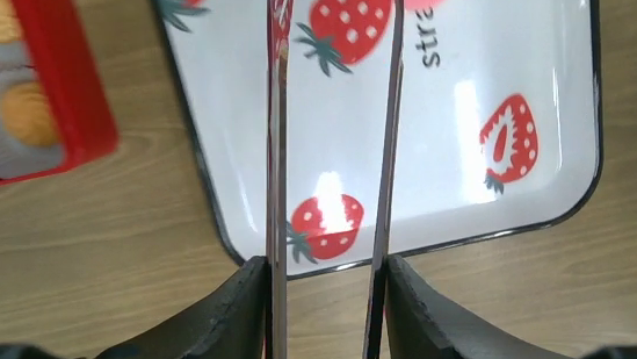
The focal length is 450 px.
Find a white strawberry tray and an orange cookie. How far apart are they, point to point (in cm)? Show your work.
White strawberry tray: pixel (498, 150), depth ≈ 31.3 cm
Orange cookie: pixel (27, 115), depth ≈ 28.3 cm
Difference in the image plane ≈ 30.8 cm
Depth difference = 31.3 - 28.3 = 3.0 cm
Total distance = sqrt(difference in the image plane^2 + depth difference^2) = sqrt(30.8^2 + 3.0^2) = 30.9 cm
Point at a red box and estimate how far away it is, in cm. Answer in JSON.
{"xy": [57, 62], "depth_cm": 24.5}
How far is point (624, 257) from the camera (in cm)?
34.7
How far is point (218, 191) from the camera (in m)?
0.304
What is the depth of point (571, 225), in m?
0.337
